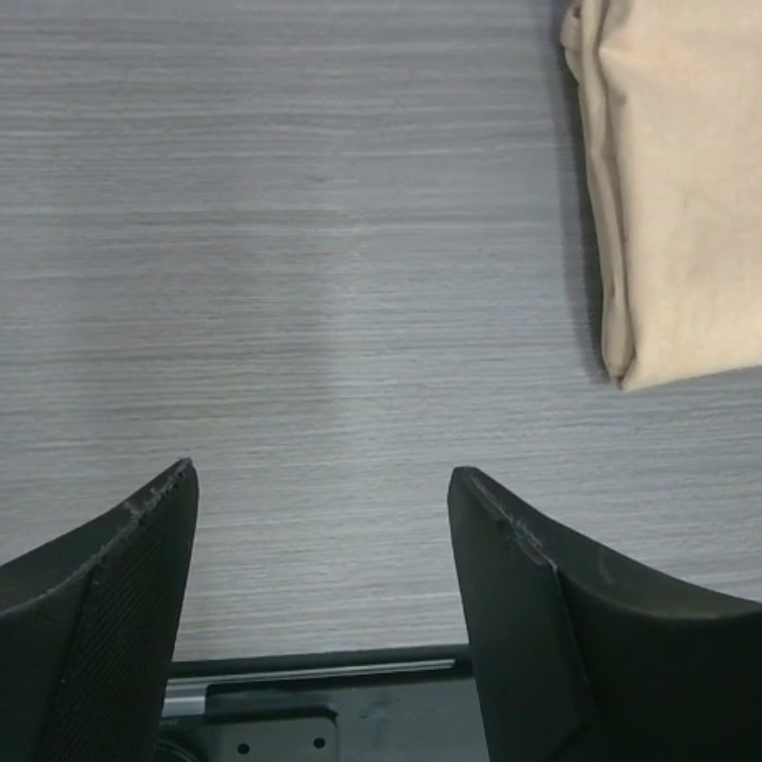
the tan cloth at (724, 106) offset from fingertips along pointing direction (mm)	224
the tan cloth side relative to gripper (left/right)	right
